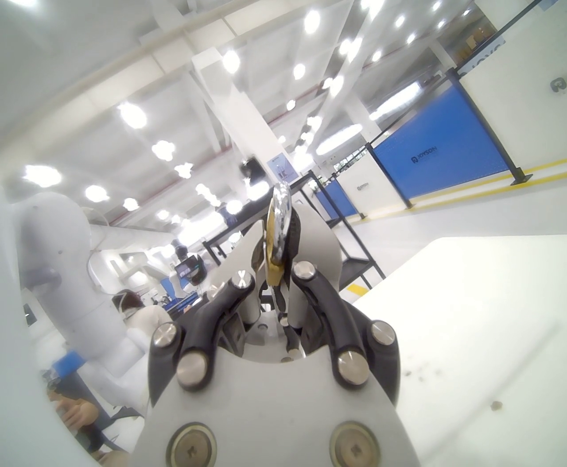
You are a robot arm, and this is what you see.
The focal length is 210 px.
3D dist pixel (261, 147) to pixel (85, 143) = 3.43 m
farthest of pixel (207, 141) and pixel (328, 26) = pixel (207, 141)
measured depth of pixel (85, 143) = 3.86 m
pixel (261, 147) observed depth = 4.39 m
pixel (245, 32) range from camera = 3.47 m
pixel (417, 179) observed depth = 2.58 m
pixel (177, 21) distance from lens = 3.15 m
direct distance pixel (177, 21)–pixel (245, 32) = 1.09 m
